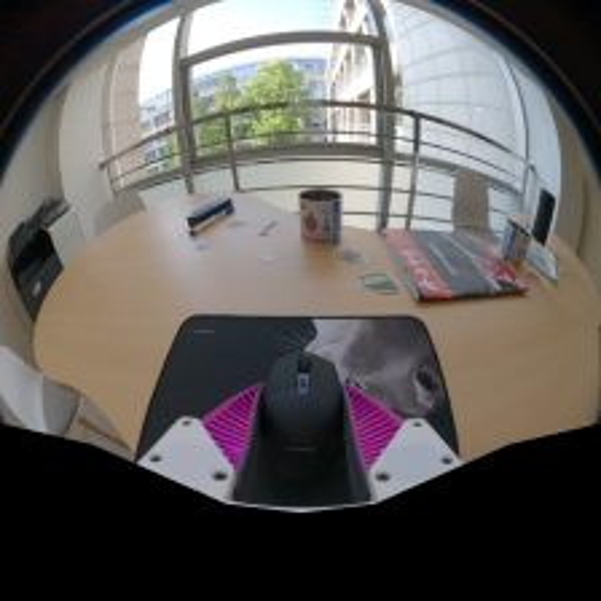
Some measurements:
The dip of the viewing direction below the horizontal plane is 43°.
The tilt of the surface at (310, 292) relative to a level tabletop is 0°.
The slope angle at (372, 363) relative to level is 0°.
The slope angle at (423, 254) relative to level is 0°.
